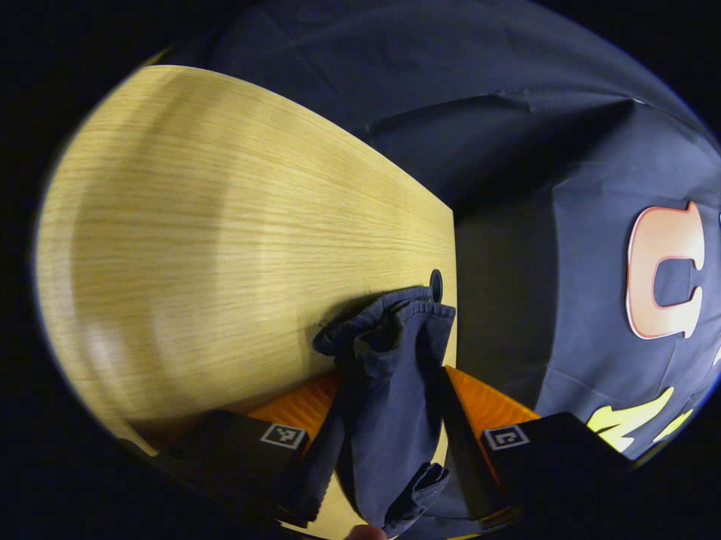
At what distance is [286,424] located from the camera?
73 millimetres

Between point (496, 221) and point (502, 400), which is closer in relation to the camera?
point (502, 400)

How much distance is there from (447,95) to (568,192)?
291 millimetres

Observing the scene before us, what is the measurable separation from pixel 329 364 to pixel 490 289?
330mm

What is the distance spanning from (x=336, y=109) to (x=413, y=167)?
0.689 ft

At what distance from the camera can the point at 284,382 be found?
10.6cm

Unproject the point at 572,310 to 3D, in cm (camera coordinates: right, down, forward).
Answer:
(33.0, 7.3, 26.5)

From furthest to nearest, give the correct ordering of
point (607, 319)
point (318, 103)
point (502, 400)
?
point (318, 103), point (607, 319), point (502, 400)

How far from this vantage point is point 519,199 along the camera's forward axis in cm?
31.9

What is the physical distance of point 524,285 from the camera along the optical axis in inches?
12.53

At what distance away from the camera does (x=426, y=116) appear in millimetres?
359

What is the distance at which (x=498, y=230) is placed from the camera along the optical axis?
35.0cm

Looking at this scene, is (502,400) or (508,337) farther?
(508,337)

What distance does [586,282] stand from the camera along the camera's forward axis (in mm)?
252

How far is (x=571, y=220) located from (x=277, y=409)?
0.440 metres

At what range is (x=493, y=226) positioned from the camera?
0.356 metres

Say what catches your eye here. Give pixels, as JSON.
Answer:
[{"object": "jeans", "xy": [381, 330]}]

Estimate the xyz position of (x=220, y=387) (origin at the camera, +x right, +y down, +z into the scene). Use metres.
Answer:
(-0.064, 0.056, 0.080)
